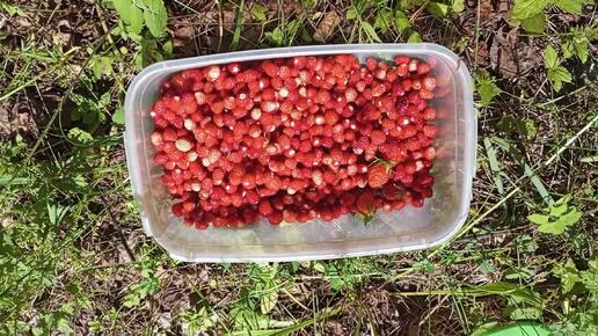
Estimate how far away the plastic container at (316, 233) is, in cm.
28.7
